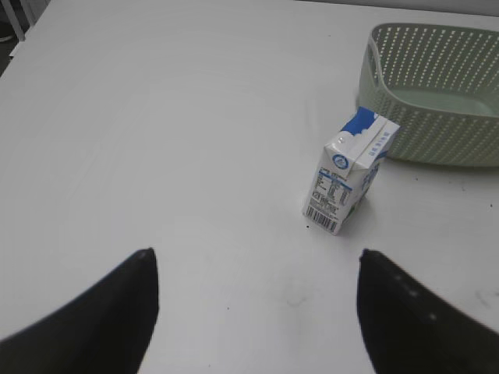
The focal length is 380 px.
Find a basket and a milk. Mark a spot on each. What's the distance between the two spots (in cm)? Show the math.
Basket: pixel (437, 139), depth ~ 38.7 cm
Milk: pixel (351, 171), depth ~ 29.9 cm
Difference across the image ~ 11.4 cm
Depth difference = 38.7 - 29.9 = 8.8 cm
Distance = sqrt(difference across the image**2 + depth difference**2) = sqrt(11.4**2 + 8.8**2) = 14.4 cm
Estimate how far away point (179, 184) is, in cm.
40.5
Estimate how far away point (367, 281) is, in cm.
10.9
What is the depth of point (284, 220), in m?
0.381
